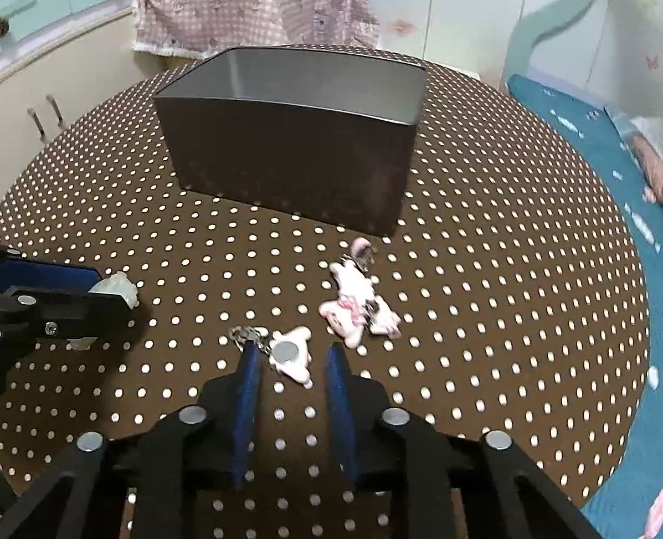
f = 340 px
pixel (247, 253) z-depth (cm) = 17.5
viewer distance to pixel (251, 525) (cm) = 9.6
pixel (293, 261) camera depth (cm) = 17.3
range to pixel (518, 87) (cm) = 111.2
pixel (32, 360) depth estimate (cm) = 12.4
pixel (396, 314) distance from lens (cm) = 15.2
